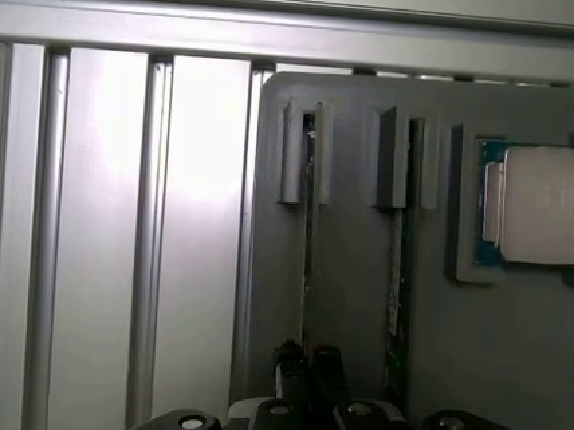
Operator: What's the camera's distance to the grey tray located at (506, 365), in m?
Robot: Maybe 0.204 m.
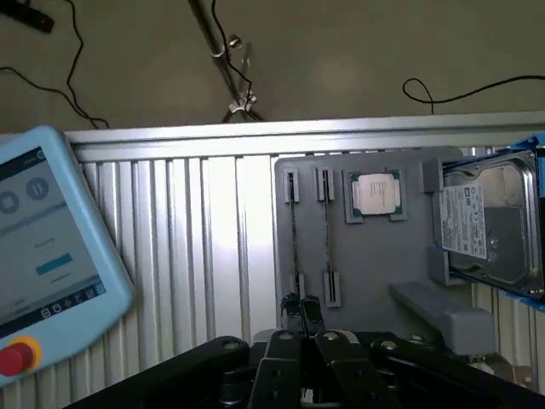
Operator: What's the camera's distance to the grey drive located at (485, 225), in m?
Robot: Maybe 0.263 m.
